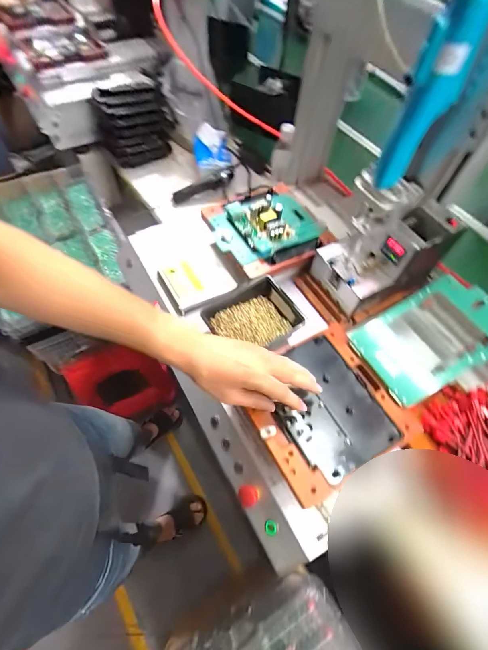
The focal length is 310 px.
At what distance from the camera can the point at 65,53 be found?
991mm

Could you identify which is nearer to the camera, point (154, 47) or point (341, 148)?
point (154, 47)

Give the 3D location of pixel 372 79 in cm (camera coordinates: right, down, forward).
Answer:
(50.8, -95.4, 132.9)

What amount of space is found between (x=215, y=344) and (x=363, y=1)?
561 mm

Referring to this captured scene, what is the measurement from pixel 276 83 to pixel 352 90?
0.31 meters

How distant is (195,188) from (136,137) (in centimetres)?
22.8

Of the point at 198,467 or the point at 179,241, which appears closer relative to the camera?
the point at 179,241

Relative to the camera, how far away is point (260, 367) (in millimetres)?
357

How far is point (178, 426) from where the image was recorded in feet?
4.52

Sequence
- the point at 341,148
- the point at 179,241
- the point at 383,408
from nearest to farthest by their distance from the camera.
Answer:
the point at 383,408 → the point at 179,241 → the point at 341,148

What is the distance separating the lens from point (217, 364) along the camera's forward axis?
0.36m

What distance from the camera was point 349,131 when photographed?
116.9cm

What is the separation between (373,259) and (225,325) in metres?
0.28

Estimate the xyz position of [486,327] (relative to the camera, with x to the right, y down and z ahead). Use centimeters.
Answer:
(35.1, 0.6, 44.6)

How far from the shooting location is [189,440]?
1.37 meters

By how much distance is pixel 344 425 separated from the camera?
407mm

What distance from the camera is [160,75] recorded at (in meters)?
1.05

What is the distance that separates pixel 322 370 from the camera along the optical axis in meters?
0.46

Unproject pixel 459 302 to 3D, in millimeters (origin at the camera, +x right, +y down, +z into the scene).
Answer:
(318, -30, 459)

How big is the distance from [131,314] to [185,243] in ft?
2.22

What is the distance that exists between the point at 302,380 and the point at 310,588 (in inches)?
15.19

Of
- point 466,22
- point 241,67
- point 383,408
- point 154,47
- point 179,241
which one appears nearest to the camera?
point 466,22

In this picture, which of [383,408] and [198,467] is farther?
[198,467]
